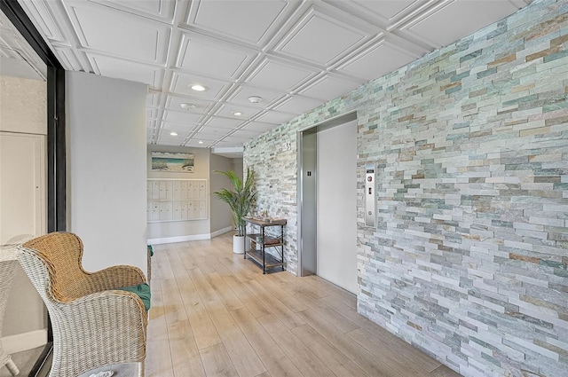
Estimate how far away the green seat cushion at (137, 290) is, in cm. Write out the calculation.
Endpoints: (119, 288), (148, 311)
Physical size: about 28.5 cm
Size in pixels = sqrt((148 - 119)^2 + (311 - 288)^2) = 37 px
Focal length: about 250 px
Distance = focal length * physical size / size in pixels = 250 * 28.5 / 37 = 192.6 cm
